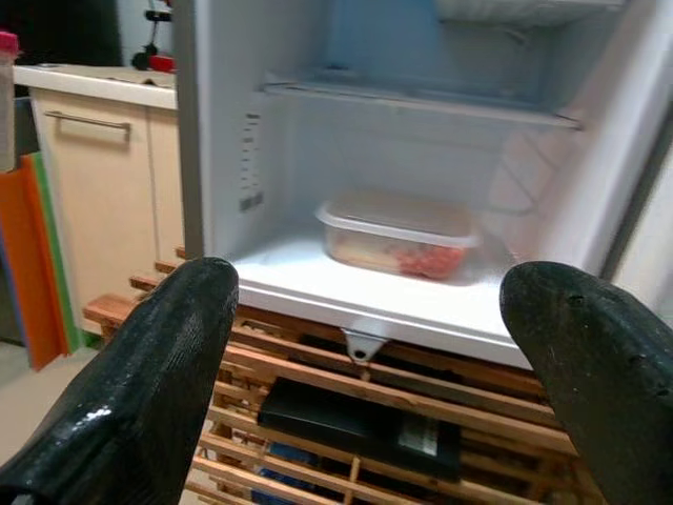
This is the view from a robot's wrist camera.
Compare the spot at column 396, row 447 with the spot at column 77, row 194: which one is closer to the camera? The spot at column 396, row 447.
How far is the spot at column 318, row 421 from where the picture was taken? 52.4cm.
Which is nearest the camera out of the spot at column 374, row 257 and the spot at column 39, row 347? The spot at column 374, row 257.
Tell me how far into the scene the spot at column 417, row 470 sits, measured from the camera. 49.6cm.
